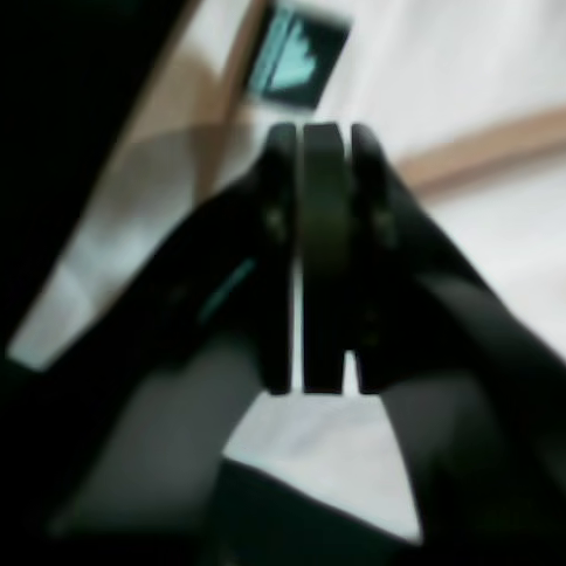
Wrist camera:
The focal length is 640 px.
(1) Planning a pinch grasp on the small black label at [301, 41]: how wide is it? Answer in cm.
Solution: 1.6 centimetres.
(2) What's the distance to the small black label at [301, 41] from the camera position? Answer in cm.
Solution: 12.8 centimetres.
